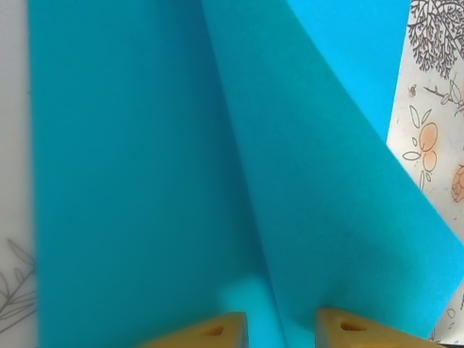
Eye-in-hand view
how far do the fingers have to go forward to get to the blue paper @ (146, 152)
0.7 cm in the pointing direction.
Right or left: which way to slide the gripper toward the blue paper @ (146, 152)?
left
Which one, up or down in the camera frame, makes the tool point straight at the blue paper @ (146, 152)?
Shift up, then it points at the blue paper @ (146, 152).
